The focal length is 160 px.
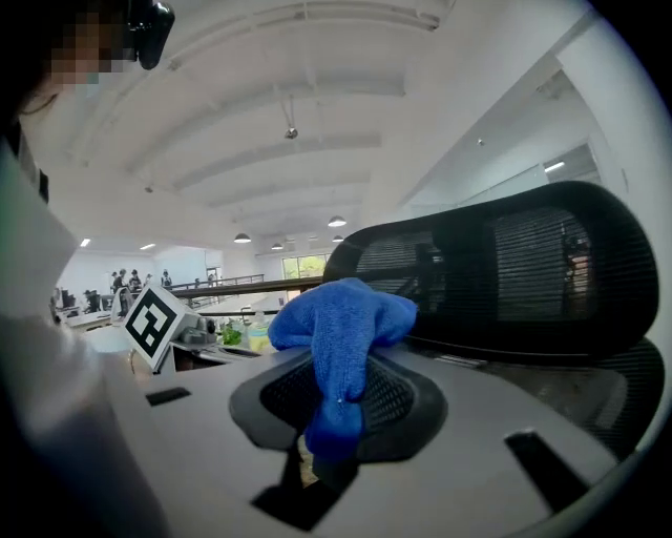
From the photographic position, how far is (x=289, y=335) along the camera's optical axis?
0.101 meters

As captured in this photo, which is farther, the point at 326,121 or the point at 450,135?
the point at 326,121

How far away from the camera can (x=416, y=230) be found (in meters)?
0.201

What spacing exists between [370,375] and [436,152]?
89.03 inches

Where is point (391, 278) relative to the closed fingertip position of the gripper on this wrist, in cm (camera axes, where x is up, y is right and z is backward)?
(3.8, 7.3, -9.6)

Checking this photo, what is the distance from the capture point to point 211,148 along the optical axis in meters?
2.218

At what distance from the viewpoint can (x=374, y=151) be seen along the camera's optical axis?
3224mm

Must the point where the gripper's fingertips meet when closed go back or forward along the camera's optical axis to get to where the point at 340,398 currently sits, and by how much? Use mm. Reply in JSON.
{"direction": "back", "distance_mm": 32}

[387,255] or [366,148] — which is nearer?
[387,255]

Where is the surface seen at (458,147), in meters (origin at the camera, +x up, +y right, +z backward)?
(1.239, 1.215, -1.180)

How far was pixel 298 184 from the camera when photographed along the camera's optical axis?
4.093 metres

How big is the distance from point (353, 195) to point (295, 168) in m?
2.178

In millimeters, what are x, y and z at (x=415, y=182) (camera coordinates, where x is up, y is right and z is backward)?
(1298, 1136, -2122)

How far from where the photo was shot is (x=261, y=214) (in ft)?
17.325

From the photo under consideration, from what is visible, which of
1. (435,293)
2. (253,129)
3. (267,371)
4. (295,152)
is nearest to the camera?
(267,371)

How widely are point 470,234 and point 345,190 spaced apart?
16.870 ft

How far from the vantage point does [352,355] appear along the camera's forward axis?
0.257 feet

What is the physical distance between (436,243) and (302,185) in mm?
4777

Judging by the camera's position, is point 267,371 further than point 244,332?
No

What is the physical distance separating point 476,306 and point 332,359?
150 millimetres

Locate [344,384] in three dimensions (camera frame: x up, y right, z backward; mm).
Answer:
(-64, 2, -76)

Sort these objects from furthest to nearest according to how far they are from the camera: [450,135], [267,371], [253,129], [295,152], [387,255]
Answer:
[295,152]
[253,129]
[450,135]
[387,255]
[267,371]

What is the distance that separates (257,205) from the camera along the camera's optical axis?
470.8cm

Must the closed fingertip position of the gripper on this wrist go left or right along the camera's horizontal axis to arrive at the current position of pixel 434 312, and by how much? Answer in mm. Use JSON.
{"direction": "right", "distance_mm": 113}

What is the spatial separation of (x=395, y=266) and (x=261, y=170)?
439.1cm

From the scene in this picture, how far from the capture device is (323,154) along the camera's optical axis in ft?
10.460

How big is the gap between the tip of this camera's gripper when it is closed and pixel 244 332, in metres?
0.635
